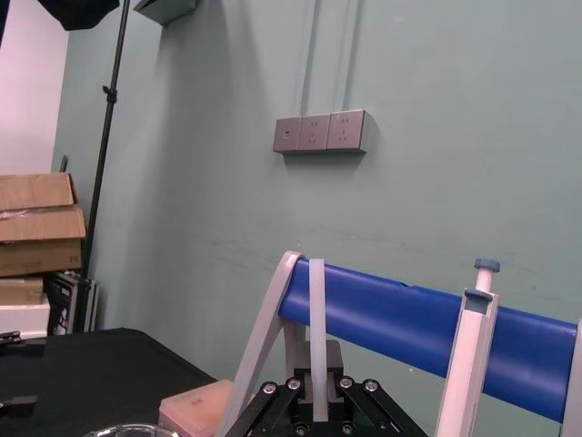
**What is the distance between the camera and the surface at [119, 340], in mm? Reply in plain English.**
Depth: 755 millimeters.

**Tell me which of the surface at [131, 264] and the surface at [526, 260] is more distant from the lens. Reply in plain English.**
The surface at [131, 264] is the more distant one.

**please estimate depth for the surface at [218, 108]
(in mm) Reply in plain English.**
1186 millimeters from the camera.

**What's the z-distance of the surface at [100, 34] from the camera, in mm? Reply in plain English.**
I'd say 1995 millimeters.

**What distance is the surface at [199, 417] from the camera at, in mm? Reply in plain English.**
The camera is 440 millimeters from the surface at [199, 417].

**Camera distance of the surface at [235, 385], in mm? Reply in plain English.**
384 millimeters, roughly.

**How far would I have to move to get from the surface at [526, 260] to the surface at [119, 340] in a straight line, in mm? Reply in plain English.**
Straight line: 800 millimeters.

